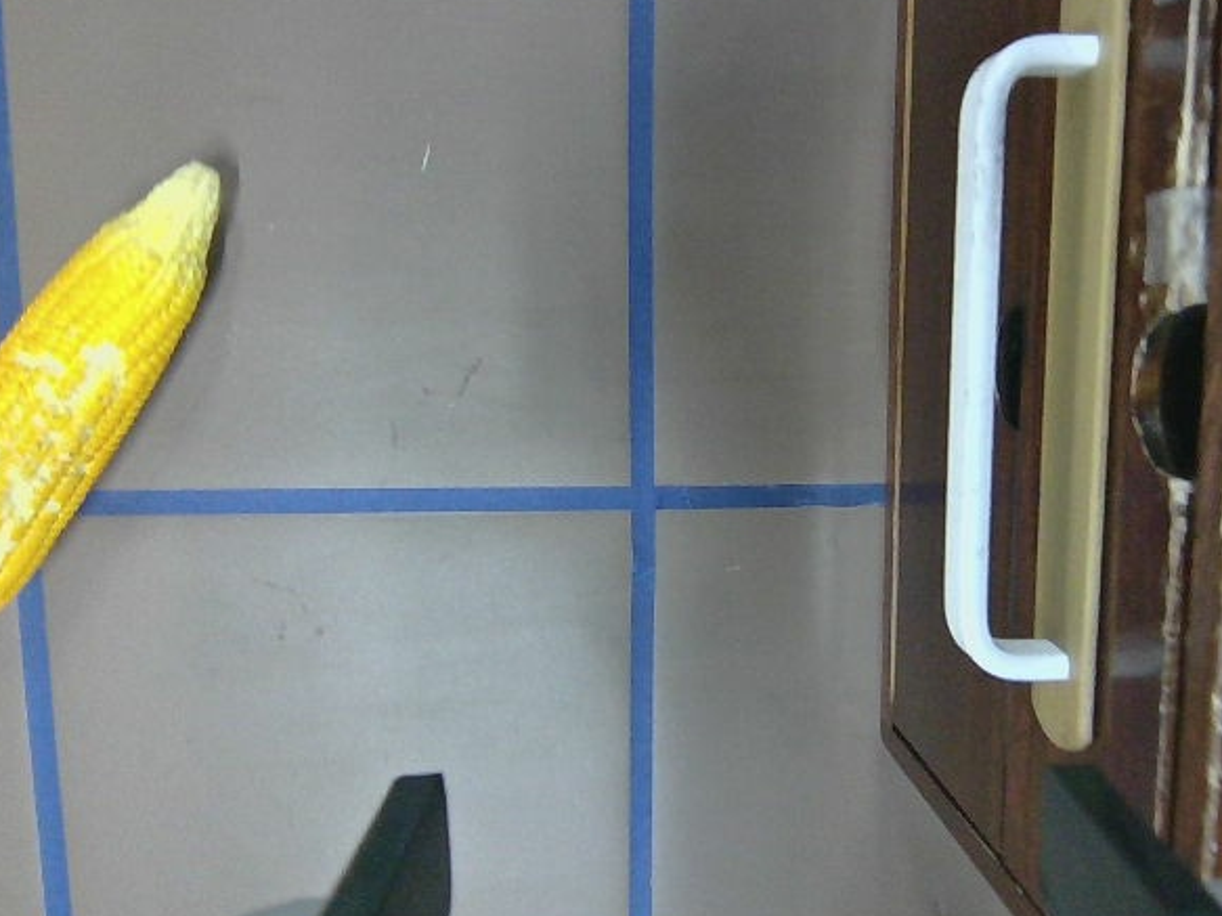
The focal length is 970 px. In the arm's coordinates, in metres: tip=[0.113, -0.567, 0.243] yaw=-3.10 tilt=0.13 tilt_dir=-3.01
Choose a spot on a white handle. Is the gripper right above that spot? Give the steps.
White handle: pixel (1049, 55)
Going straight down, the gripper lands at: (620, 521)
Offset right in the picture ≈ 0.097 m
Offset up in the picture ≈ 0.143 m
Picture right, in the arm's axes = (cos(yaw), sin(yaw)) = (cos(-3.10), sin(-3.10)) = (-0.999, -0.042)
Picture up, in the arm's axes = (-sin(yaw), cos(yaw)) = (0.042, -0.999)
Move = offset right * picture right + offset up * picture up = 0.097 * (-0.999, -0.042) + 0.143 * (0.042, -0.999) = (-0.091, -0.147) m
New position = tip + move = (0.113, -0.567) + (-0.091, -0.147) = (0.022, -0.714) m
Distance to move = sqrt((-0.091)^2 + (-0.147)^2) = 0.173 m
Lined up (within 0.02 m)? 0.173 >= 0.02, so no
